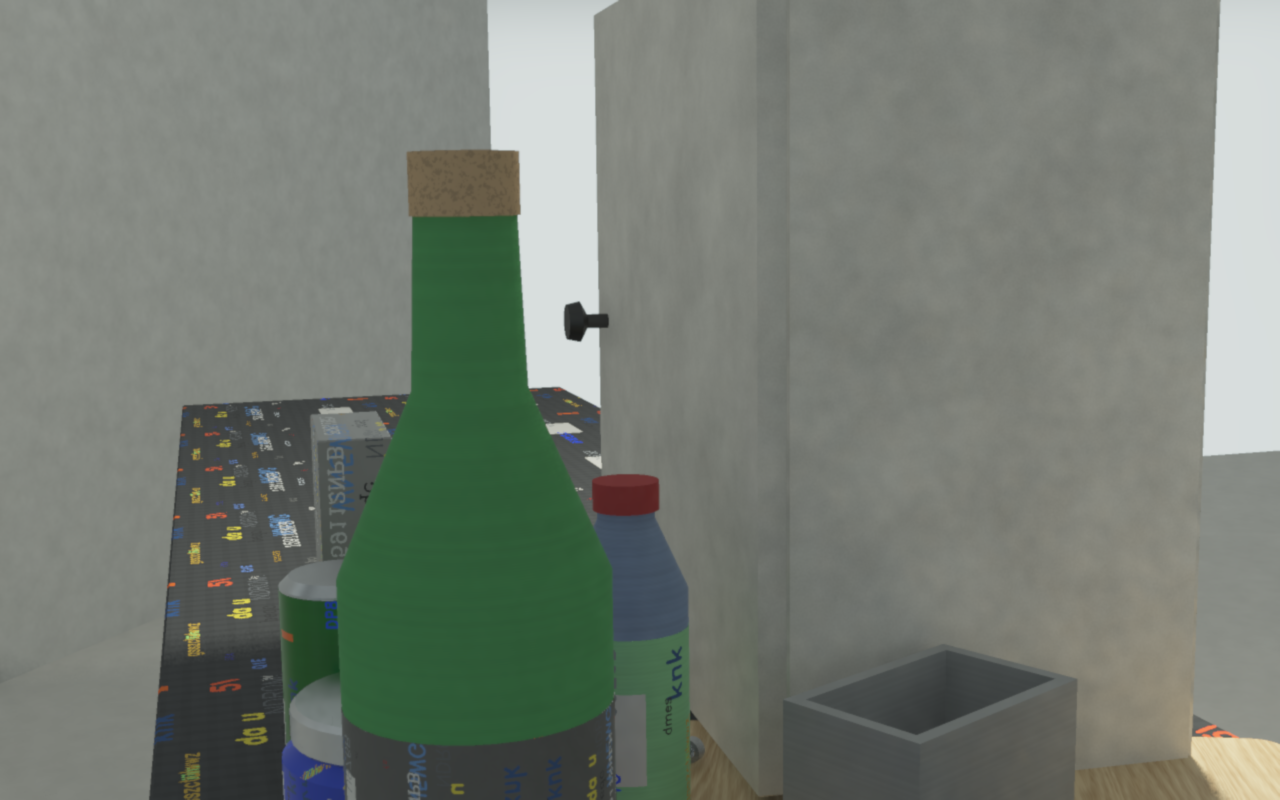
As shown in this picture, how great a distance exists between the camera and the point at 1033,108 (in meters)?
0.69

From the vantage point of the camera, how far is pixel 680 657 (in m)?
0.66

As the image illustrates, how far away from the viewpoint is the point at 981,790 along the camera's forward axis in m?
0.62

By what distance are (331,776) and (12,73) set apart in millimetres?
3243

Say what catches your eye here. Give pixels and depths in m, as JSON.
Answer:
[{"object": "bottle", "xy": [646, 641], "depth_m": 0.644}]

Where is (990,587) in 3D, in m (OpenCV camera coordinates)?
(0.170, 0.091, 0.719)

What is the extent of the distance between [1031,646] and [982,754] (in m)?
0.13

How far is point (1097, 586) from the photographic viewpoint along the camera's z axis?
2.404 feet

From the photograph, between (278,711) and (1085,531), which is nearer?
(1085,531)

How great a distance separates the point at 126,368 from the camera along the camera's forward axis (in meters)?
3.75

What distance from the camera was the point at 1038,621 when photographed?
72.8 centimetres

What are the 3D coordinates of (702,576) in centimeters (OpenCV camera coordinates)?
(3.3, 9.4, 79.1)

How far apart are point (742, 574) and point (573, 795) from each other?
33.3 centimetres

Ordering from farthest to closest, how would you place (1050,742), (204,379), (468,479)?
1. (204,379)
2. (1050,742)
3. (468,479)

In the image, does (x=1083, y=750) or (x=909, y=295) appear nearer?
(x=909, y=295)

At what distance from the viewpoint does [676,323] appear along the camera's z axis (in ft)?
2.69

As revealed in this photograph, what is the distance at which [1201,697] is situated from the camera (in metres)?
3.18

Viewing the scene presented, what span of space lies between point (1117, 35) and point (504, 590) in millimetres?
466
